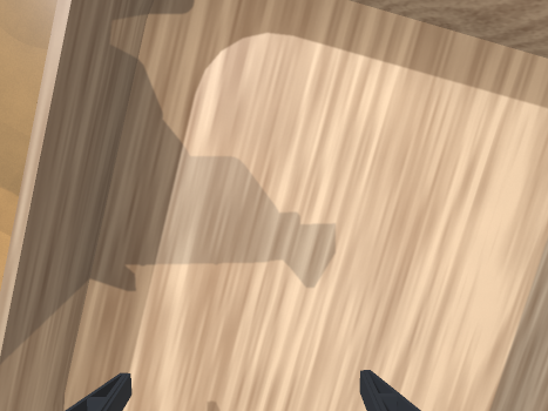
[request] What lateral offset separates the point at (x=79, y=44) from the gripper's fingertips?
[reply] 59 millimetres to the left
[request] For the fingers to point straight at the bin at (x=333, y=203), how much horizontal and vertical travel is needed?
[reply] 42 millimetres to the right; 60 millimetres up
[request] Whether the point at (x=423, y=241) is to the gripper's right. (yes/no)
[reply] yes
